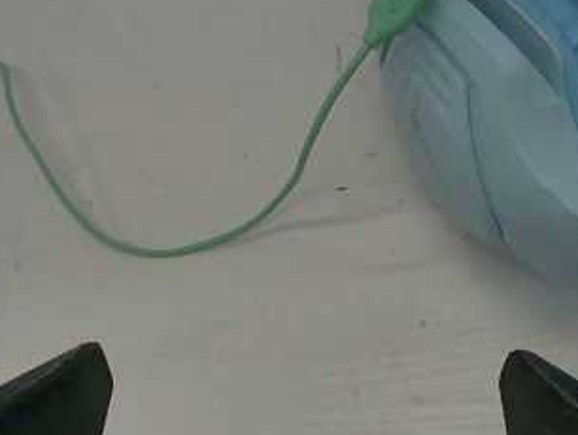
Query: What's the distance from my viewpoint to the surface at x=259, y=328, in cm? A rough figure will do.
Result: 32cm
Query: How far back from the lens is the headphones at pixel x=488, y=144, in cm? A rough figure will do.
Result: 24cm
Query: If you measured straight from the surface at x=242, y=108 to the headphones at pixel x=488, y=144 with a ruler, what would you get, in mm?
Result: 157mm
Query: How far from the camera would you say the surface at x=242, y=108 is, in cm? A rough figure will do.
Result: 37cm
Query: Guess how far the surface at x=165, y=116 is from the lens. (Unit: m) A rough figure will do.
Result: 0.38m
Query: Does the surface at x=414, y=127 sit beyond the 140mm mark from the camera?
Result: yes
